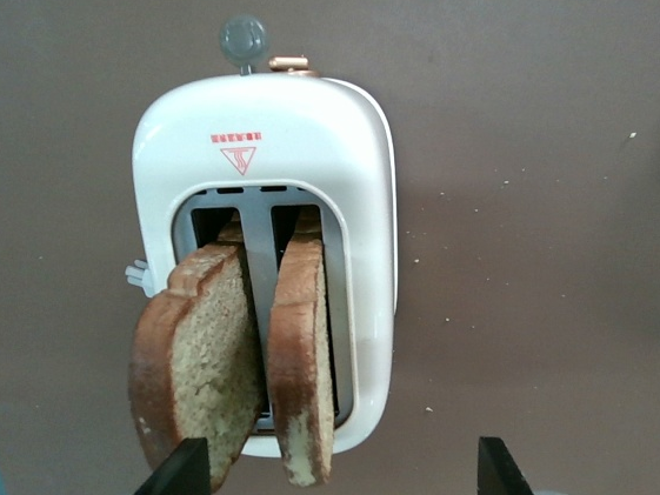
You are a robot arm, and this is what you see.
Operator: In this camera frame, is the bread slice located at (298, 366) above or below where the gripper is pointing, i.e. should it move up or down?
Robot: Go up.
Operator: In the wrist-mounted camera's frame, is an up or a down shift needed to point at the toaster?
Robot: Looks like up.
Operator: Does reaching the toaster mean moving the hand left or right?
Robot: My answer: left.
Operator: How far to go forward till I'm level with the toaster? A rough figure will do.
Robot: Still 58 millimeters.
